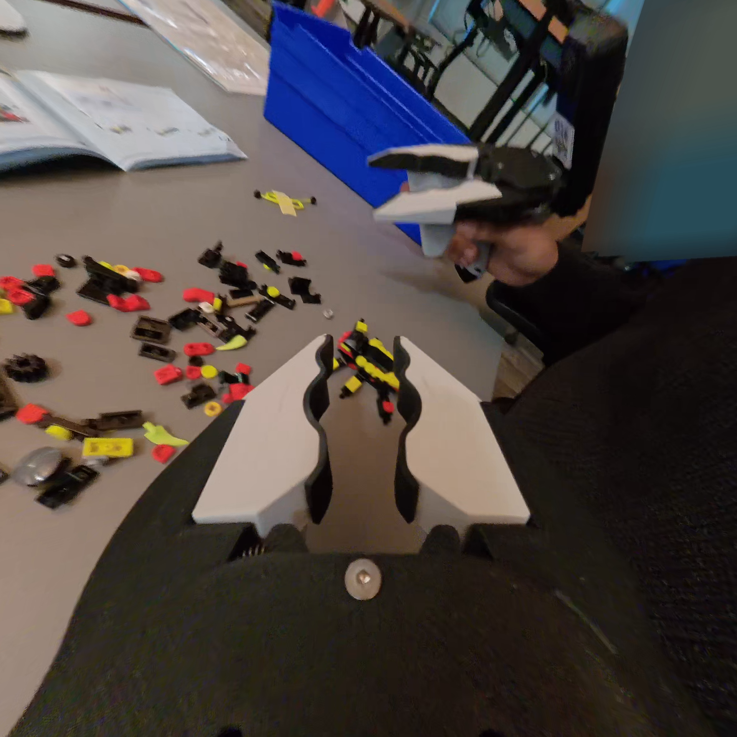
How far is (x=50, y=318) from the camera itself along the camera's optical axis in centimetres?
15.9

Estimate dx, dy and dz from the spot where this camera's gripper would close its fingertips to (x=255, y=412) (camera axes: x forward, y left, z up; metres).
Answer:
(-0.063, 0.033, -0.027)

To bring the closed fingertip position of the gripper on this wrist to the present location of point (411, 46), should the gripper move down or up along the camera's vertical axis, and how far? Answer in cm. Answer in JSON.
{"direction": "up", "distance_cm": 342.7}

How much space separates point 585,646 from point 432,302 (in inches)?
13.80

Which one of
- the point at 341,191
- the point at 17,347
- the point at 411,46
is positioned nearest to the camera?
the point at 17,347

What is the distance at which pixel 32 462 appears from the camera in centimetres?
12.5

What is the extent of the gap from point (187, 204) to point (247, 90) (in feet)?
0.95

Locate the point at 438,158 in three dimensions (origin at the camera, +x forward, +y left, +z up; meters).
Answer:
(0.283, -0.064, 0.192)

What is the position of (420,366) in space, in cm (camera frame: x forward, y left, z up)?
(11.1, -1.8, 0.1)

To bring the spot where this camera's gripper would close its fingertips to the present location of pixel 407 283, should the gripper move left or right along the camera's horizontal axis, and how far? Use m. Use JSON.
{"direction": "right", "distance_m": 0.046}

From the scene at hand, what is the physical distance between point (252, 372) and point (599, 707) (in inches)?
7.78

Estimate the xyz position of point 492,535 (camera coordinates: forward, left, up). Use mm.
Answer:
(61, -24, -33)

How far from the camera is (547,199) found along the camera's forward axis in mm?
250

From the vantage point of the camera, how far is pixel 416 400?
0.10 meters

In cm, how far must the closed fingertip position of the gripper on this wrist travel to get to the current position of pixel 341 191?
33.2

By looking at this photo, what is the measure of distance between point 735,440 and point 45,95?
482 mm

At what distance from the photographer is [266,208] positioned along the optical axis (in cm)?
30.2

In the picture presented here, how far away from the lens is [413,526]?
201 mm

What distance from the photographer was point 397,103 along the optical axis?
0.49 m

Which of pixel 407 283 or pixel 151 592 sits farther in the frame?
pixel 407 283

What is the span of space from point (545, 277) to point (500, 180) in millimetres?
119

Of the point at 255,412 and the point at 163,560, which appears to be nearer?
the point at 163,560

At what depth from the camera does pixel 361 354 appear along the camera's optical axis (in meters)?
0.23

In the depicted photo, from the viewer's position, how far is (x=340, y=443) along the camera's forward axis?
20.6 cm

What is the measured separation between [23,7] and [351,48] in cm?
38.3

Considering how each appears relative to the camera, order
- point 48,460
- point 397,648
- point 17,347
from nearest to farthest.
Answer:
1. point 397,648
2. point 48,460
3. point 17,347

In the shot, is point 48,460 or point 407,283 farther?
point 407,283
